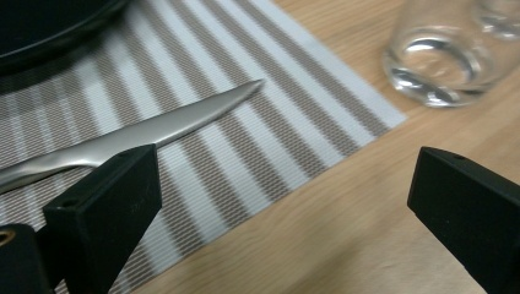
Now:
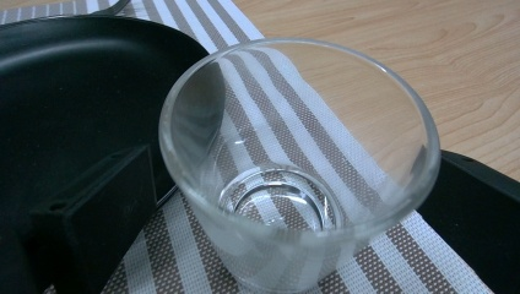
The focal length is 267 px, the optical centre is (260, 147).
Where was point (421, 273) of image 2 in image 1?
[301, 61]
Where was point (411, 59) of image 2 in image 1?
out of view
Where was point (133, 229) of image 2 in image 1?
on the gripper
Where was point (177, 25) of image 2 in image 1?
out of view
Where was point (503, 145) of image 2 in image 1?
out of view
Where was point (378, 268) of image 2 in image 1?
[270, 62]
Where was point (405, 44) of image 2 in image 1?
out of view
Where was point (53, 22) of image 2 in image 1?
out of view
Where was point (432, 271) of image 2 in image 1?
[309, 59]
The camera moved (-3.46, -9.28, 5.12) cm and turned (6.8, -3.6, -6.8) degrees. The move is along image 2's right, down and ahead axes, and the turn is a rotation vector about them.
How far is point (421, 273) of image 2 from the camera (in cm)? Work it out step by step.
In image 1: (301, 61)
Lens distortion: small
Corrected for the turn = (301, 61) rotated by (-6.8, 3.6, 6.8) degrees = (325, 100)
Shift in y = 100 − 273 = -173 px
Pixels from centre = 100 − 147 = -47 px
Depth = (focal length × move down − pixels from centre × move ahead) ÷ shift = (267 × (-9.28) − (-47) × 5.12) ÷ (-173) = (-2477.76 − (-240.64)) ÷ (-173) = -2237.12 ÷ (-173) = 12.9 cm
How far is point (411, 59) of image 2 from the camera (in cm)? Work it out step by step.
In image 1: out of view, so can't triangulate
Estimated depth ≈ 23.9 cm
